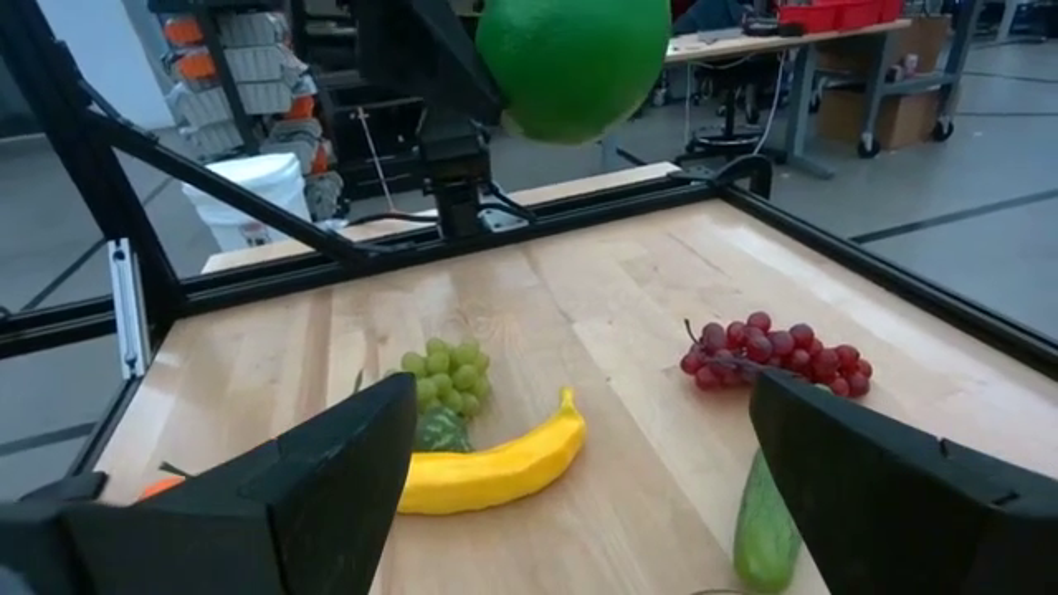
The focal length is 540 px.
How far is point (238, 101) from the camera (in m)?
2.250
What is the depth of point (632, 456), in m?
0.375
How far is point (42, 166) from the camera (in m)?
4.825
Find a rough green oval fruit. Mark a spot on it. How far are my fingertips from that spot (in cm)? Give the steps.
Where the fingertips would meet: pixel (583, 391), depth: about 10.9 cm
Rough green oval fruit: pixel (571, 52), depth: about 18.1 cm
Forward = object depth - fingertip depth = 18.1 - 10.9 = 7.2 cm
Right of the fingertips: about 0.3 cm
Down from the fingertips: about -10.3 cm
Straight-line distance = sqrt(forward^2 + right^2 + down^2) = sqrt(7.2^2 + 0.3^2 + (-10.3)^2) = 12.6 cm
